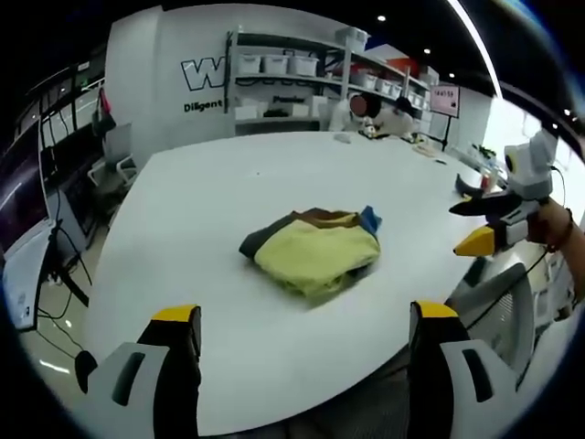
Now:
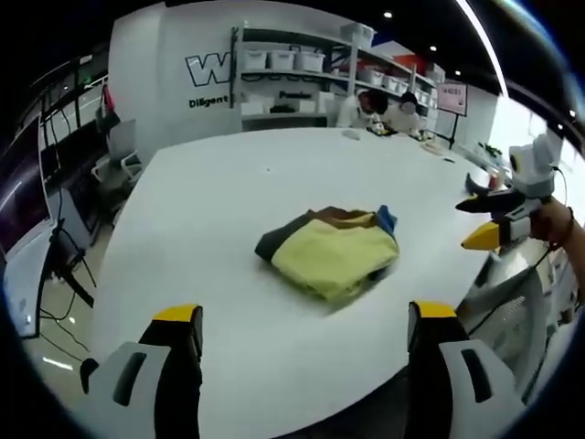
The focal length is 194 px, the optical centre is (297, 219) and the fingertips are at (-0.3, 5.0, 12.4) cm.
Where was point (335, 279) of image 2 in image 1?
[313, 275]
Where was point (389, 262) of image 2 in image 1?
[370, 260]
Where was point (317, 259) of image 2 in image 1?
[297, 257]
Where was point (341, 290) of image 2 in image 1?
[318, 285]
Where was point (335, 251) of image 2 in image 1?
[315, 249]
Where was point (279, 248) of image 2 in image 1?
[261, 246]
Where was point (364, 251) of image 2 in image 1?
[344, 249]
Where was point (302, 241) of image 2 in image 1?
[283, 240]
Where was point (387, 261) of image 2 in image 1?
[367, 259]
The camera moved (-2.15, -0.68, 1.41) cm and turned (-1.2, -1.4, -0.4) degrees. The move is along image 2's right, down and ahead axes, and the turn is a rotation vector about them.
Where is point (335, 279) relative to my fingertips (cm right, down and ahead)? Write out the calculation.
Match in image 1: (313, 275)
Lens distortion: small
Without the rotation = (313, 275) rotated by (1.2, 1.4, 0.4) degrees = (317, 271)
Shift in x = 317 - 335 = -18 px
Pixels from centre = 317 - 297 = 20 px
Depth = (focal length * move right - pixels from centre * move ahead) / shift = (194 * (-2.15) - 20 * 1.41) / (-18) = (-417.1 - 28.2) / (-18) = -445.3 / (-18) = 24.7 cm
Right of the camera ~ 5.1 cm
Down from the camera ~ 8.0 cm
From the fingertips = (right, down, depth) - fingertips = (5.1, 8.0, 24.7) - (-0.3, 5.0, 12.4) = (5.4, 3.0, 12.3) cm
Between the fingers? no
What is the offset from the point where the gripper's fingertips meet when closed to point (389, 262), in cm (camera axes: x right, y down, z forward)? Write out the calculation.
Match in image 1: (370, 260)
Lens distortion: too large to triangulate
Depth ~ 28.5 cm
Right of the camera ~ 15.1 cm
Down from the camera ~ 7.0 cm
From the fingertips = (right, down, depth) - fingertips = (15.1, 7.0, 28.5) - (-0.3, 5.0, 12.4) = (15.4, 2.0, 16.1) cm
Between the fingers? no
